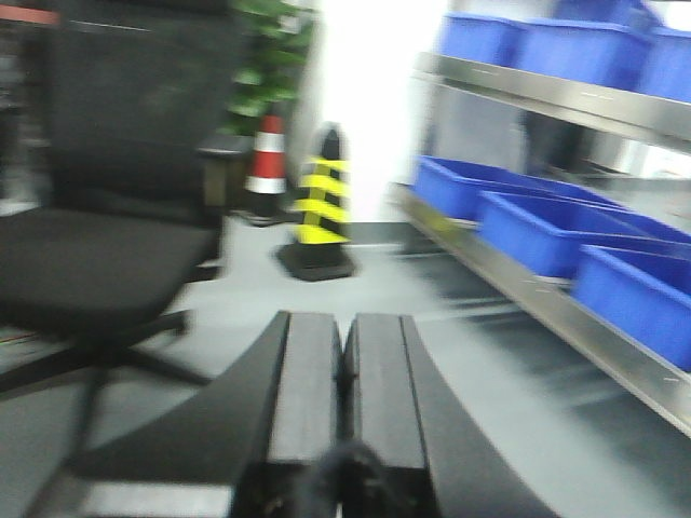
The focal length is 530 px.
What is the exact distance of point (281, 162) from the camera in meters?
2.511

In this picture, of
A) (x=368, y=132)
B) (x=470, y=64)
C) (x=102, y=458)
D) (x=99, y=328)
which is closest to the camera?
(x=102, y=458)

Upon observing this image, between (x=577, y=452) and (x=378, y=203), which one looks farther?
(x=378, y=203)

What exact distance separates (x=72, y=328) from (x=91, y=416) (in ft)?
1.288

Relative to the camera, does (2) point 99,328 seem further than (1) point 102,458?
Yes

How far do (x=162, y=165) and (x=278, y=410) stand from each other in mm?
1368

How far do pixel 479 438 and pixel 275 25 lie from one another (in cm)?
238.4

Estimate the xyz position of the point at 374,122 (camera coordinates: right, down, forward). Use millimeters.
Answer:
(157, -484, 2295)

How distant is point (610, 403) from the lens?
5.302 feet

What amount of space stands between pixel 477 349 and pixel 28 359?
1.334m

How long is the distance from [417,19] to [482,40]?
1.560 ft

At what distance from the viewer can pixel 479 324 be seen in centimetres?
194.8

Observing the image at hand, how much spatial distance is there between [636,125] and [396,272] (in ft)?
3.795

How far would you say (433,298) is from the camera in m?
2.089

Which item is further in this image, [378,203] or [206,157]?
[378,203]

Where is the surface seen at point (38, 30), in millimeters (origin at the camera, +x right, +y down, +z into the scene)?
(-843, -575, 1508)

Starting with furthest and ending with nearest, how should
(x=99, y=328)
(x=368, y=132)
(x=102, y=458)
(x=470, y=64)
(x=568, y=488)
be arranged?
(x=368, y=132) → (x=470, y=64) → (x=568, y=488) → (x=99, y=328) → (x=102, y=458)

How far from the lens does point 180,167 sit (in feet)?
4.487

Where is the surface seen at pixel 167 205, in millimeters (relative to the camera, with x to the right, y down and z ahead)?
(-444, -77, 1398)

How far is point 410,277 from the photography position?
2.250 m

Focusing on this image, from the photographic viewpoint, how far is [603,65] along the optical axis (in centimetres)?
142.2

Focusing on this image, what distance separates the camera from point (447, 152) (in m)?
2.443

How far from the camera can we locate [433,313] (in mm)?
1981
